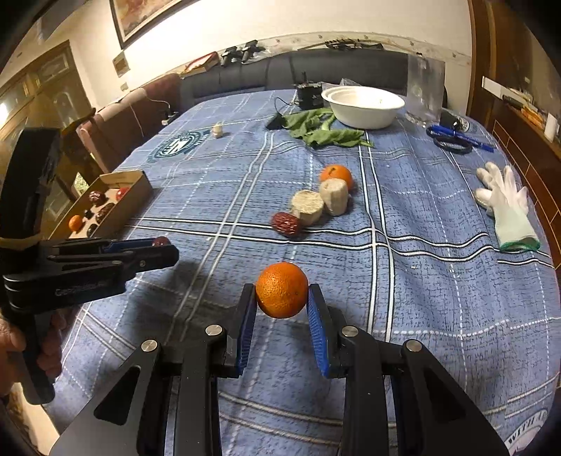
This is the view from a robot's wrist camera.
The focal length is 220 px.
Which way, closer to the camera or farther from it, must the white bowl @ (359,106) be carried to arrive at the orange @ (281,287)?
closer
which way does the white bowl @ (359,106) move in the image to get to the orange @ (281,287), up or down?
down
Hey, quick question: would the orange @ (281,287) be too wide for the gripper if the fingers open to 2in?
no
